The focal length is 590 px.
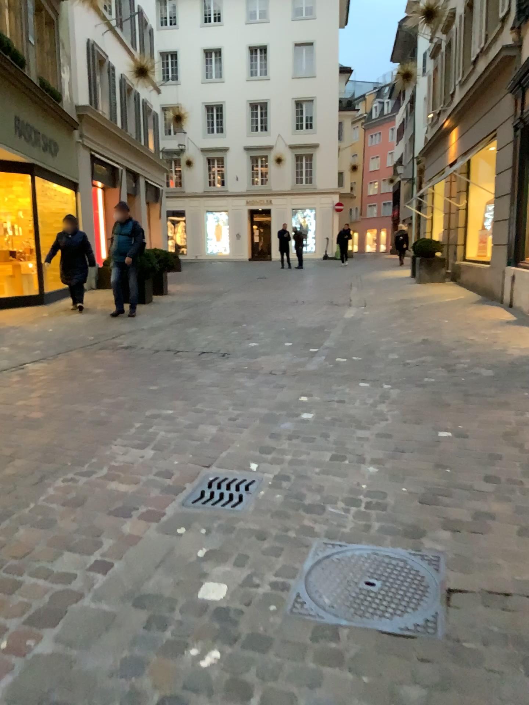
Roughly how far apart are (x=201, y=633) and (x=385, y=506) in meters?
1.10

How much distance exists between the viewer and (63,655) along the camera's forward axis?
68.9 inches

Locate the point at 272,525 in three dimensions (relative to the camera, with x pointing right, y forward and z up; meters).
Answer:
(0.04, 2.49, -0.77)

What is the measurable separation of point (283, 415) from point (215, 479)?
40.6 inches

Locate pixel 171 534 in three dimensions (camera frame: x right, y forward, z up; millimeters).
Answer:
(-385, 2439, -789)

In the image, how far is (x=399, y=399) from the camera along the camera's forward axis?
423 cm

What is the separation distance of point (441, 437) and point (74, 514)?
208 centimetres

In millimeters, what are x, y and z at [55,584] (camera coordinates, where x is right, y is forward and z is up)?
(-746, 2100, -857)

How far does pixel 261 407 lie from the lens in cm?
406

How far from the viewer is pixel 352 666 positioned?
1.66 metres

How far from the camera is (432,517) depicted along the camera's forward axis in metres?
2.50

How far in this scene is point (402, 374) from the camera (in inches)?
192

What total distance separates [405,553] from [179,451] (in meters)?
1.48

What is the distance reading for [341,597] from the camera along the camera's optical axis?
1.98 meters

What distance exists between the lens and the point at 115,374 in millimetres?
4949

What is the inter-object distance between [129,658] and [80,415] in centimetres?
239

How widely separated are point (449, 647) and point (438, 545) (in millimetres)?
589

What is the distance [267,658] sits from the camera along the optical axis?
170cm
